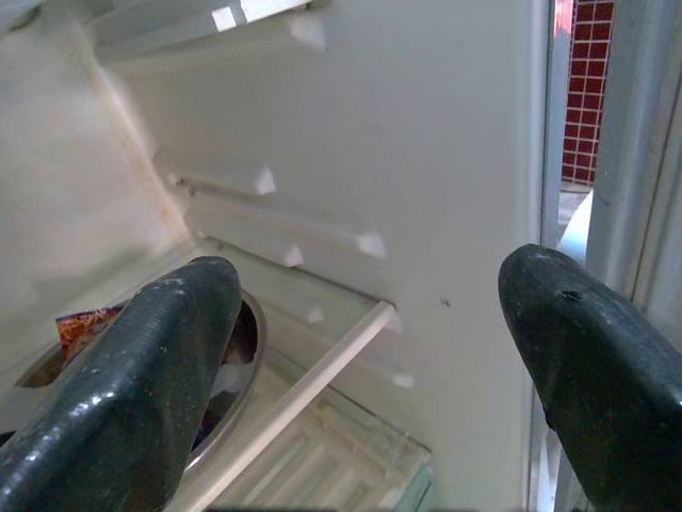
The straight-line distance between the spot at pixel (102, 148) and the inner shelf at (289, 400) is 291 mm.
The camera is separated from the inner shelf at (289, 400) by 233 mm.
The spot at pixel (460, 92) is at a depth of 168 mm.
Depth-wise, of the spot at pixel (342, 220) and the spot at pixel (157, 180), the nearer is the spot at pixel (342, 220).
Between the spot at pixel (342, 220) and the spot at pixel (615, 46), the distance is 165 mm.
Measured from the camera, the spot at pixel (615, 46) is 130 mm away.
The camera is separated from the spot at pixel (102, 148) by 382 mm.
